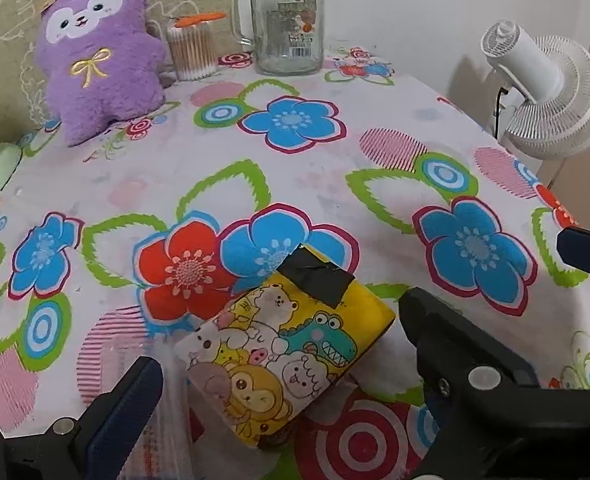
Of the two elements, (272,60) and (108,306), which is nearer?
(108,306)

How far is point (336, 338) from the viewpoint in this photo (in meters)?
0.109

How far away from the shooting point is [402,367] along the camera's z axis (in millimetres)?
123

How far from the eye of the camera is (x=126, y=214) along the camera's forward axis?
0.618 feet

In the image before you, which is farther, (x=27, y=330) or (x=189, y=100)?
(x=189, y=100)

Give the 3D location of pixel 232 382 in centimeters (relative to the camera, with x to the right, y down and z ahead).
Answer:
(-2.2, 4.9, 9.9)

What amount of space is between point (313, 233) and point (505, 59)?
50.2 cm

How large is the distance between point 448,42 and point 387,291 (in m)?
0.607

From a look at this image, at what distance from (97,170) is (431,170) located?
26.6 cm

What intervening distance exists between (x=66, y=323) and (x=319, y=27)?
344 millimetres

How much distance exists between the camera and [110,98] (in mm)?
250

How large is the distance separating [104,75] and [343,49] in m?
0.310

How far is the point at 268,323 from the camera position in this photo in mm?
114

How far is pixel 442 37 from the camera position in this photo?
476 mm

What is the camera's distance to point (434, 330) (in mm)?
75

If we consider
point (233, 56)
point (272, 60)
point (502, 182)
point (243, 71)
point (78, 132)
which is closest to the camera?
point (502, 182)

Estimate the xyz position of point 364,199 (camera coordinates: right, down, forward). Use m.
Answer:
(0.042, -0.025, 0.187)

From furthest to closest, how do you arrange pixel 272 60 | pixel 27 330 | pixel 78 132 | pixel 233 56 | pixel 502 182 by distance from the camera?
1. pixel 233 56
2. pixel 272 60
3. pixel 78 132
4. pixel 502 182
5. pixel 27 330

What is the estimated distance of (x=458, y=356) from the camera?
0.201 ft

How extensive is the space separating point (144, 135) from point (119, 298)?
169 mm

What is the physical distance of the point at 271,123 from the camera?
0.247 meters

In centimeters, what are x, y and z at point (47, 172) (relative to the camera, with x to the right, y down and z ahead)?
(-24.5, -7.4, 23.8)

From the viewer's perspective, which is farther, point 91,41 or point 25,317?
point 91,41
